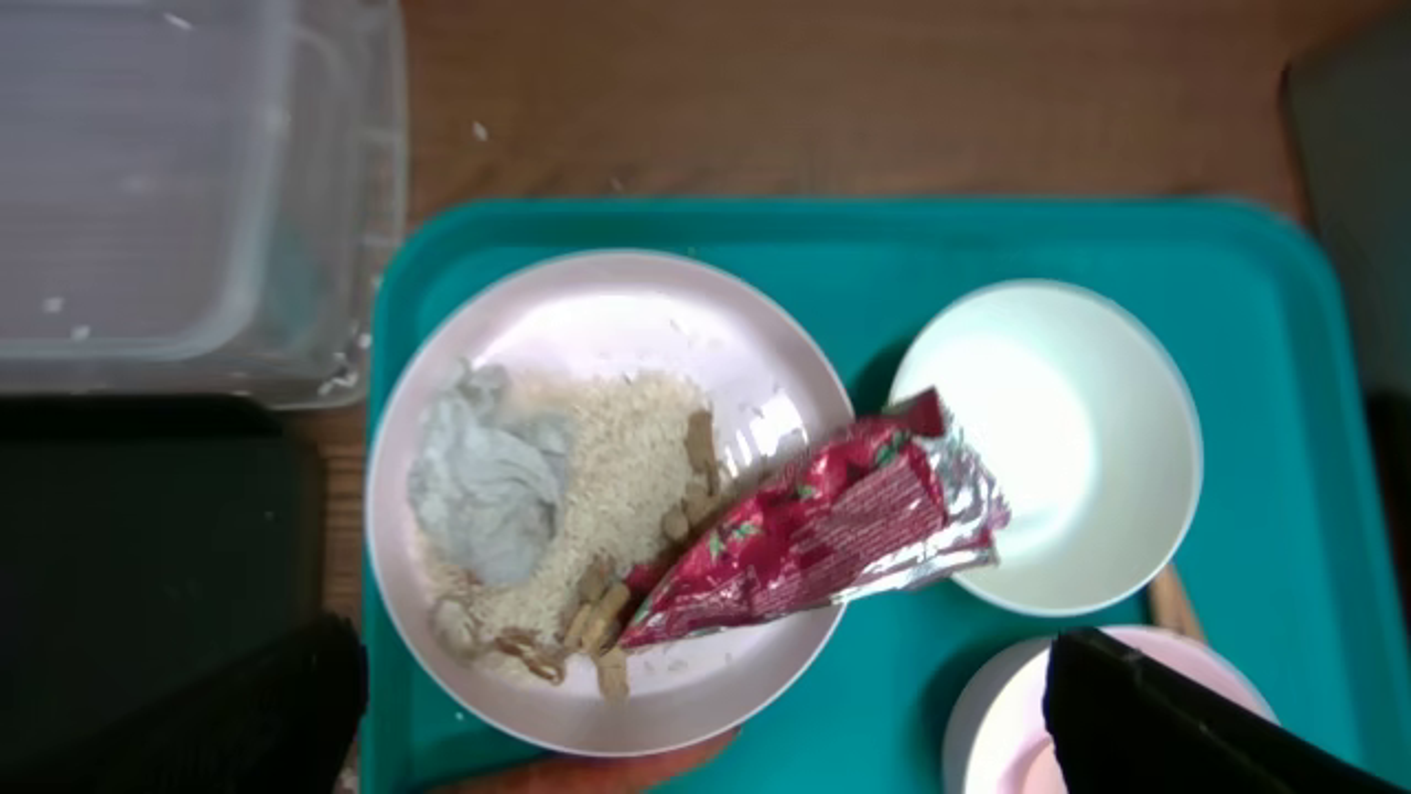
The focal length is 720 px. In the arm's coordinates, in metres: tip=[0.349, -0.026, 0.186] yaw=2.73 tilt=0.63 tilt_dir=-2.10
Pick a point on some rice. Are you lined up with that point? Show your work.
Rice: pixel (629, 470)
Where the gripper would land if lowered vertically: (667, 576)
Gap right in the image ≈ -0.014 m
Gap up in the image ≈ 0.037 m
Image right, in the arm's axes = (cos(yaw), sin(yaw)) = (cos(2.73), sin(2.73)) = (-0.916, 0.400)
Image up, in the arm's axes = (-sin(yaw), cos(yaw)) = (-0.400, -0.916)
Move = gap right · image right + gap up · image up = -0.014 · (-0.916, 0.400) + 0.037 · (-0.400, -0.916) = (-0.002, -0.039) m
Goal = tip + move = (0.349, -0.026) + (-0.002, -0.039) = (0.347, -0.065) m
Length of the move = √((-0.002)² + (-0.039)²) = 0.039 m
Lined up (within 0.02 m)? 0.039 ≥ 0.02, so no
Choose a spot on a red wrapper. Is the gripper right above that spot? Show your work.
Red wrapper: pixel (878, 514)
Where the gripper would land if lowered vertically: (667, 576)
Gap right in the image ≈ 0.060 m
Gap up in the image ≈ 0.021 m
Image right, in the arm's axes = (cos(yaw), sin(yaw)) = (cos(2.73), sin(2.73)) = (-0.916, 0.400)
Image up, in the arm's axes = (-sin(yaw), cos(yaw)) = (-0.400, -0.916)
Move = gap right · image right + gap up · image up = 0.060 · (-0.916, 0.400) + 0.021 · (-0.400, -0.916) = (-0.063, 0.005) m
Goal = tip + move = (0.349, -0.026) + (-0.063, 0.005) = (0.286, -0.021) m
Length of the move = √((-0.063)² + 0.005²) = 0.063 m
Lined up (within 0.02 m)? 0.063 ≥ 0.02, so no
